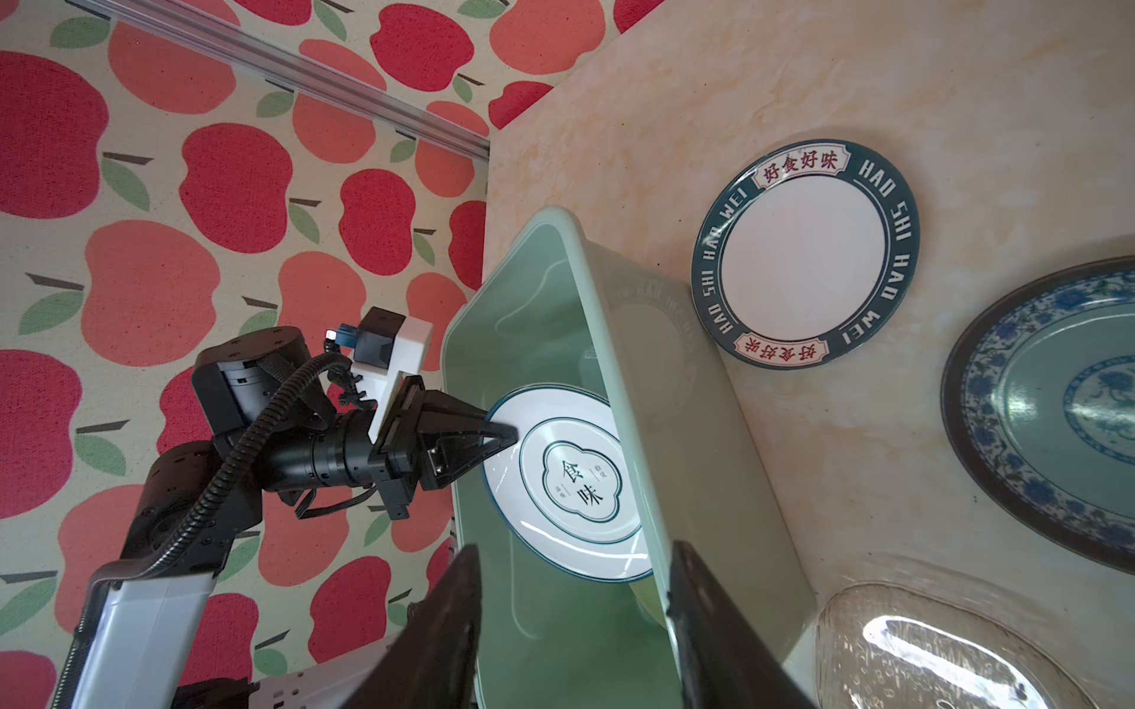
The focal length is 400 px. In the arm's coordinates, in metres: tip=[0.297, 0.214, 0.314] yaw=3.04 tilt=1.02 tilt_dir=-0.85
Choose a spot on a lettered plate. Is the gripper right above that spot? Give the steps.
Lettered plate: pixel (806, 252)
Where the gripper would land: (891, 464)
Offset right in the picture ~ -0.044 m
Offset up in the picture ~ 0.161 m
Picture right, in the arm's axes = (cos(yaw), sin(yaw)) = (cos(3.04), sin(3.04)) = (-0.995, 0.101)
Picture up, in the arm's axes = (-sin(yaw), cos(yaw)) = (-0.101, -0.995)
Move = offset right * picture right + offset up * picture up = -0.044 * (-0.995, 0.101) + 0.161 * (-0.101, -0.995) = (0.028, -0.165) m
Goal = tip + move = (0.297, 0.214) + (0.028, -0.165) = (0.325, 0.049) m
Length of the move = sqrt(0.028**2 + (-0.165)**2) = 0.167 m
Lined up (within 0.02 m)? 0.167 >= 0.02, so no
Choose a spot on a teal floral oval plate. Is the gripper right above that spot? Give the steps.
Teal floral oval plate: pixel (1038, 382)
Where the gripper would land: (891, 464)
Offset right in the picture ~ 0.075 m
Offset up in the picture ~ 0.052 m
Picture right, in the arm's axes = (cos(yaw), sin(yaw)) = (cos(3.04), sin(3.04)) = (-0.995, 0.101)
Picture up, in the arm's axes = (-sin(yaw), cos(yaw)) = (-0.101, -0.995)
Move = offset right * picture right + offset up * picture up = 0.075 * (-0.995, 0.101) + 0.052 * (-0.101, -0.995) = (-0.080, -0.044) m
Goal = tip + move = (0.297, 0.214) + (-0.080, -0.044) = (0.217, 0.170) m
Length of the move = sqrt((-0.080)**2 + (-0.044)**2) = 0.091 m
Lined up (within 0.02 m)? 0.091 >= 0.02, so no
